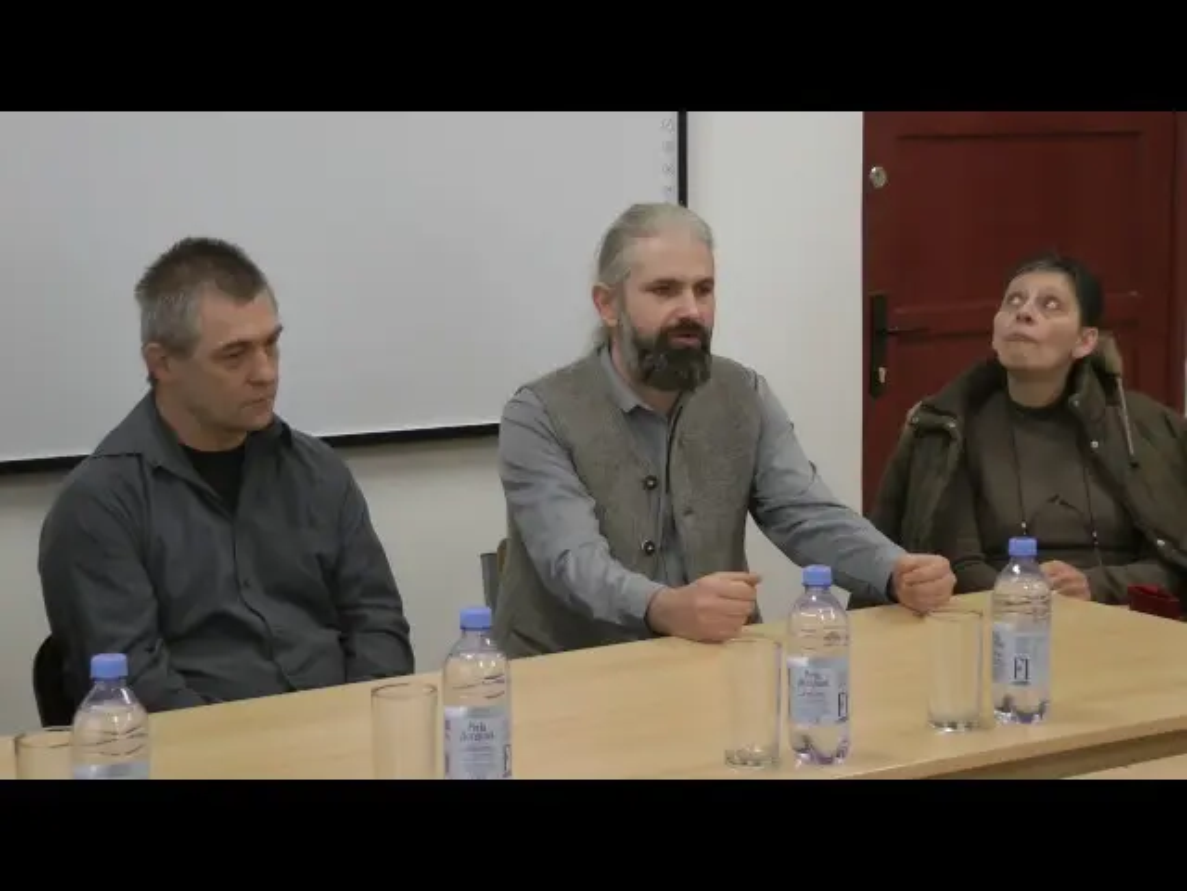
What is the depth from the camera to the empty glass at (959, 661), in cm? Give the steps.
Edges: (954, 606), (956, 731)
Physical size across the line of sight ≈ 14.9 cm
Size in the image = √((956 − 954)² + (731 − 606)²) = 125 px
Focal length ≈ 3460 px
Distance = focal length × physical size / size in the image = 3460 × 14.9 / 125 = 412.4 cm
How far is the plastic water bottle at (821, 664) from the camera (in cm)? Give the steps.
Edges: (816, 564), (816, 765)
Physical size across the line of sight ≈ 23.1 cm
Size in the image = 765 − 564 = 201 px
Distance = focal length × physical size / size in the image = 3460 × 23.1 / 201 = 397.6 cm
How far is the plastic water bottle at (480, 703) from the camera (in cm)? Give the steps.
Edges: (472, 607), (478, 779)
Physical size across the line of sight ≈ 18.9 cm
Size in the image = √((478 − 472)² + (779 − 607)²) = 172 px
Distance = focal length × physical size / size in the image = 3460 × 18.9 / 172 = 380.2 cm
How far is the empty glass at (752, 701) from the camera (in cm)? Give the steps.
Edges: (752, 633), (752, 767)
Physical size across the line of sight ≈ 15.4 cm
Size in the image = 767 − 633 = 134 px
Distance = focal length × physical size / size in the image = 3460 × 15.4 / 134 = 397.6 cm
